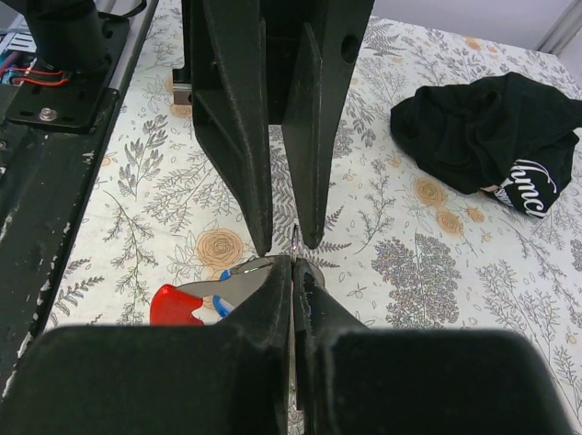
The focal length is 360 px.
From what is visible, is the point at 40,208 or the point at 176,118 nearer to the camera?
the point at 40,208

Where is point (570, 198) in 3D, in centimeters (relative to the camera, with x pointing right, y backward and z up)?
(34.8, -44.0, 2.4)

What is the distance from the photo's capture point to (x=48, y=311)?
0.251 m

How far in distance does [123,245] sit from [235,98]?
208mm

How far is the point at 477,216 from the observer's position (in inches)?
15.34

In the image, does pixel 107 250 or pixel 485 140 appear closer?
pixel 107 250

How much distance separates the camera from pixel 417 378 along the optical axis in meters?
0.031

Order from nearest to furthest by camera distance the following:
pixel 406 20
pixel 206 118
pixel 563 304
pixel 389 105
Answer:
1. pixel 206 118
2. pixel 563 304
3. pixel 389 105
4. pixel 406 20

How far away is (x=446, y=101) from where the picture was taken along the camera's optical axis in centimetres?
43.2

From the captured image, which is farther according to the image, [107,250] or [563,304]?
[563,304]

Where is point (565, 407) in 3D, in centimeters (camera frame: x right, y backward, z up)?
(22.6, -28.8, -15.6)

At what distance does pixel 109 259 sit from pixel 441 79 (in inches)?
19.89

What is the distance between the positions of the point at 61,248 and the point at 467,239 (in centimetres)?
37.0

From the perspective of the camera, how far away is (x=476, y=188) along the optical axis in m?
0.388

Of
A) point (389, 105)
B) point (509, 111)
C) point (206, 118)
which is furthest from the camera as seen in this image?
point (389, 105)

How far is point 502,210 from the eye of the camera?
402mm

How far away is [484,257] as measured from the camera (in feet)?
1.177

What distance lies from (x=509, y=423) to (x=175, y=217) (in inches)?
12.13

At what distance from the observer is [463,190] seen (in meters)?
0.393

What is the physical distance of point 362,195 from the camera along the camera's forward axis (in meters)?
0.372

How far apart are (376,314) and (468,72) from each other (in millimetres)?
458

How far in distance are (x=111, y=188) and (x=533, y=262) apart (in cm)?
42.0

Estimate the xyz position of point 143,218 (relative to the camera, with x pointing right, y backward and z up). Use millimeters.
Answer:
(-125, -306, -1)
